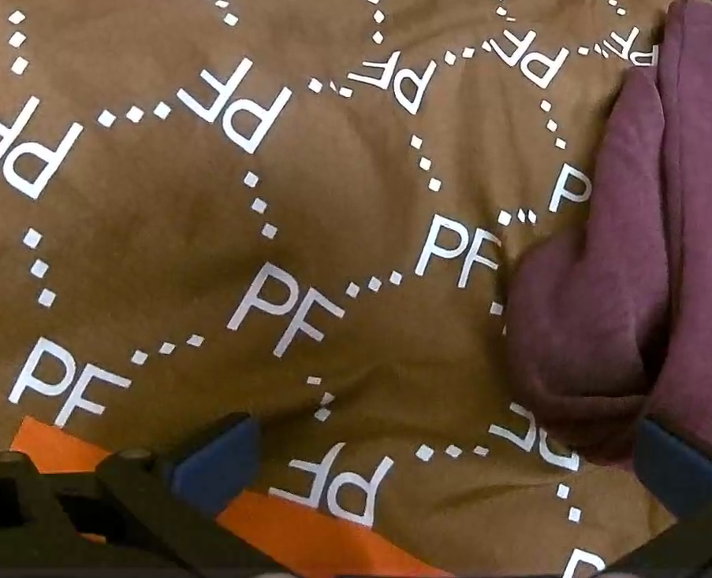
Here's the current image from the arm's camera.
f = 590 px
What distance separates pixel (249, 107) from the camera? 18.7 cm
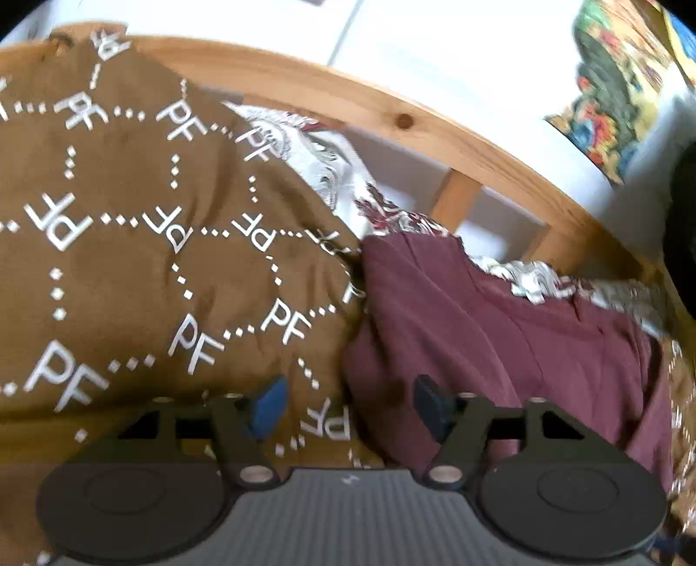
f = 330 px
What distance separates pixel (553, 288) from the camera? 41.4 cm
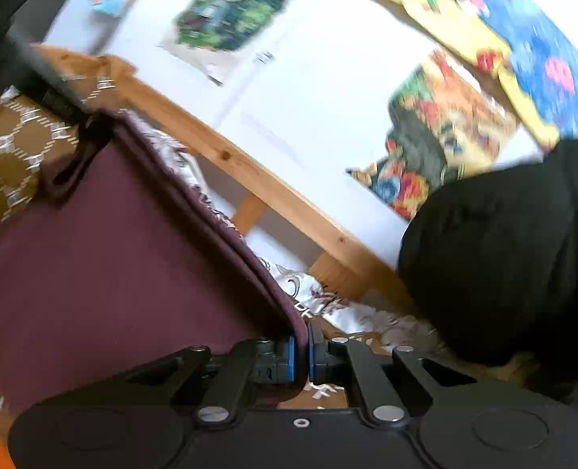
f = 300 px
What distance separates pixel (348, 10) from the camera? 54.2 cm
